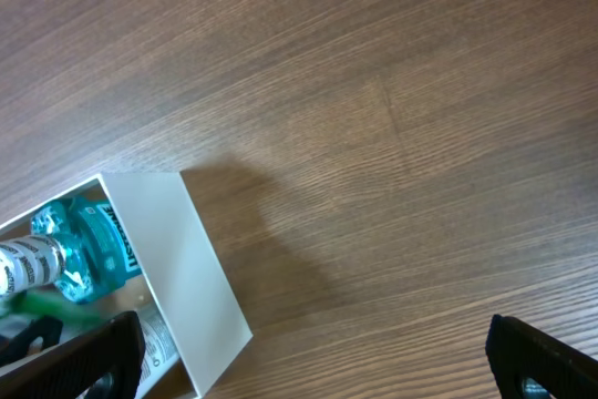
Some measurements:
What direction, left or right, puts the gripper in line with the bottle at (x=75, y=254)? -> Left!
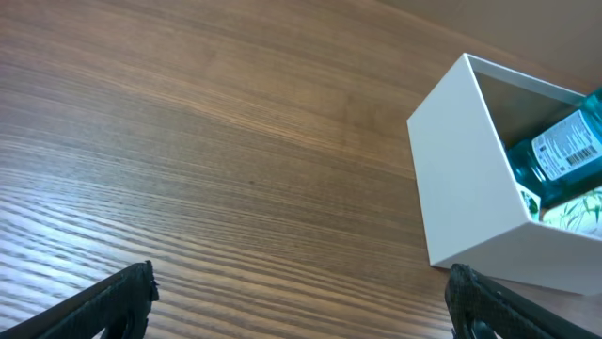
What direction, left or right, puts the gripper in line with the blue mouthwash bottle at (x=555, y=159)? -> Right!
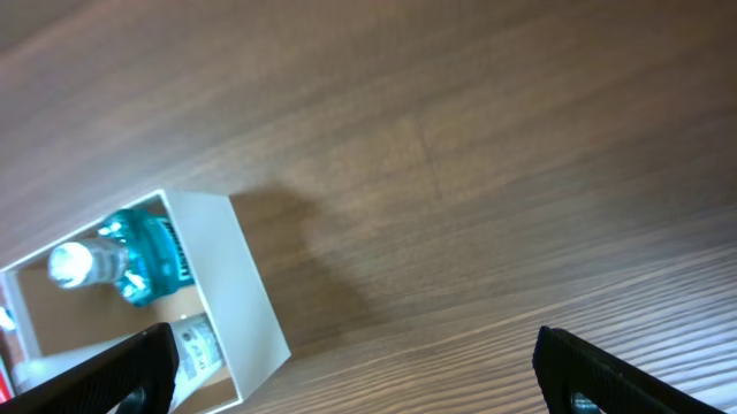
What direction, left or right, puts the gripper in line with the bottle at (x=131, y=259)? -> Left!
